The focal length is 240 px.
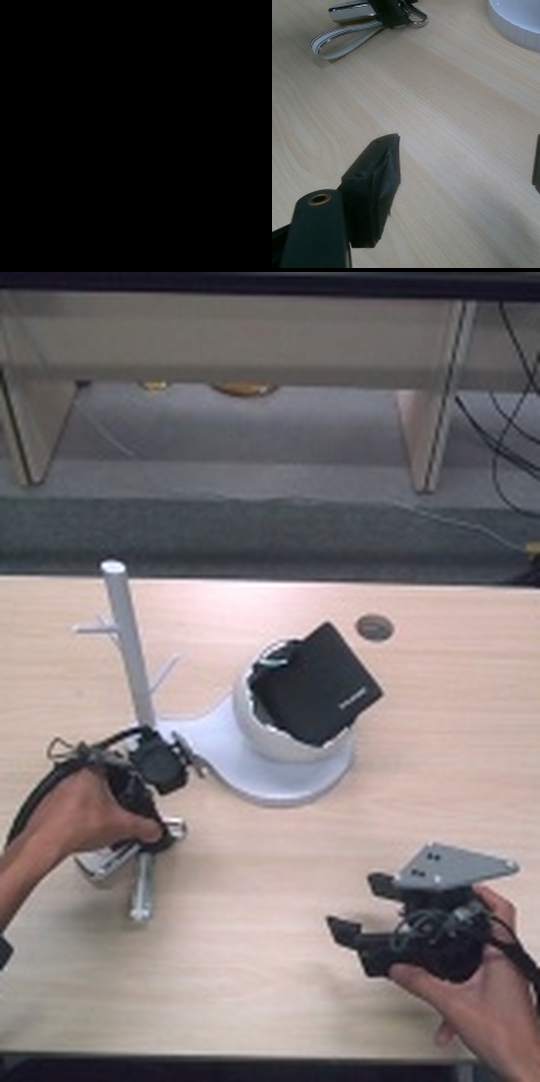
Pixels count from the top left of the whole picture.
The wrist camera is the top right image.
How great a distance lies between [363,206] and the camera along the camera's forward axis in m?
0.07

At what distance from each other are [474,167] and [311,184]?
10.9 cm

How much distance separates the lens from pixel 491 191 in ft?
0.45

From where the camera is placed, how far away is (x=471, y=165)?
0.15m

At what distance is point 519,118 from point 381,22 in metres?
0.17

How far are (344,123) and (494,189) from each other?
124 mm

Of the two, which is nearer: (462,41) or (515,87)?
(515,87)

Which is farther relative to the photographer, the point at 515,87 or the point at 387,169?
the point at 515,87

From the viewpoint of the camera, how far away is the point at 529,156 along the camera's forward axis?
140mm

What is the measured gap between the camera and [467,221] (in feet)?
0.43

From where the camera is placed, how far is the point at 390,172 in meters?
0.09

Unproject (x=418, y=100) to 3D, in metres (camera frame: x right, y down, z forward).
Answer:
(0.011, -0.026, 0.191)

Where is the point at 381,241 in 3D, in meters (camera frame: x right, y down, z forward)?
(-0.013, 0.060, 0.138)

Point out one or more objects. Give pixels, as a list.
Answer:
- strap (342, 38)

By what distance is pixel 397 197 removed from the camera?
5.92 inches

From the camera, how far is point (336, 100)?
21.6cm

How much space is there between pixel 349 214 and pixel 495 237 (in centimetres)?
8.6

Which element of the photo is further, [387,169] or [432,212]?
[432,212]
